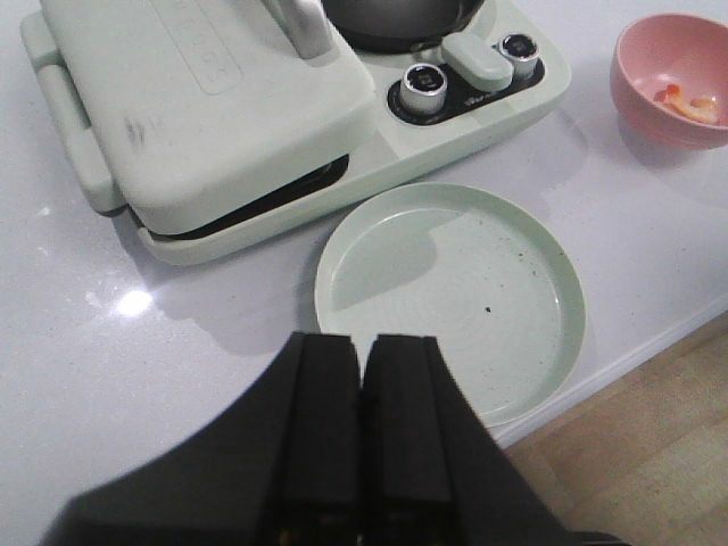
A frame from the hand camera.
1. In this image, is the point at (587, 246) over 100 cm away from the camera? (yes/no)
no
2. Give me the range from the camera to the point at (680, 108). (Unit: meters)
It's 0.479 m away.
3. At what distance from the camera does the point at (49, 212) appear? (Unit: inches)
Maybe 16.5 in.
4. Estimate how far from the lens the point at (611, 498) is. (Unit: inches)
Its depth is about 42.1 in.
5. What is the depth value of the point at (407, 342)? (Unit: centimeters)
11.1 cm from the camera.
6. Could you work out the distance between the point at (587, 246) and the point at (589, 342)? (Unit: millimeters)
Around 80 mm, point to point.
